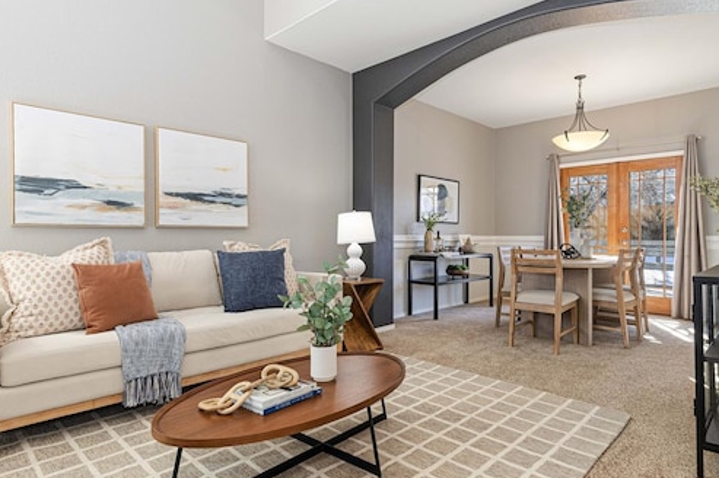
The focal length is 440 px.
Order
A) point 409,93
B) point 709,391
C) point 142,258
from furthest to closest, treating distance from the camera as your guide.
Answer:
point 409,93 > point 142,258 > point 709,391

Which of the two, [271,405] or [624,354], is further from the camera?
[624,354]

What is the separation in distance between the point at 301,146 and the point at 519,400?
9.29 feet

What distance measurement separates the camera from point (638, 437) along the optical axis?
208 cm

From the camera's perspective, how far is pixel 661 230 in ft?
17.4

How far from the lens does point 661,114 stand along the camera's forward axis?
521 centimetres

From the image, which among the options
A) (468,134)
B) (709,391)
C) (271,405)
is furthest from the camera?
(468,134)

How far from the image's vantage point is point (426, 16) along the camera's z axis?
131 inches

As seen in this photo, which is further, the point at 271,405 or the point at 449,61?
the point at 449,61

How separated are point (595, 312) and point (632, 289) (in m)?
0.54

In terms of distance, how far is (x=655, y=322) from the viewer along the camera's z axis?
4.80 meters

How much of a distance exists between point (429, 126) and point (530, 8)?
265cm

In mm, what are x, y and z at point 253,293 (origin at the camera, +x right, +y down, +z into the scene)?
(-729, 376, 3073)

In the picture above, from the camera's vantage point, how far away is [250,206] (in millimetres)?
3827

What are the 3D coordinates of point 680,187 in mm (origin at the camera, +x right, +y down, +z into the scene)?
(3770, -608, 5060)

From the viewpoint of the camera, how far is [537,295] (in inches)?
152

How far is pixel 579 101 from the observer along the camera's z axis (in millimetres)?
5041

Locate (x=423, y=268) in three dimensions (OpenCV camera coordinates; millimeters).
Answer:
(824, 381, 5615)

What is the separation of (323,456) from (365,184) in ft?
9.50

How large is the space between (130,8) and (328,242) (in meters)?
2.43

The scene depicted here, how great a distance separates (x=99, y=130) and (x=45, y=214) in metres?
0.64

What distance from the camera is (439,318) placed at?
515cm

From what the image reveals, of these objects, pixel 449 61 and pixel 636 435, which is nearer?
pixel 636 435
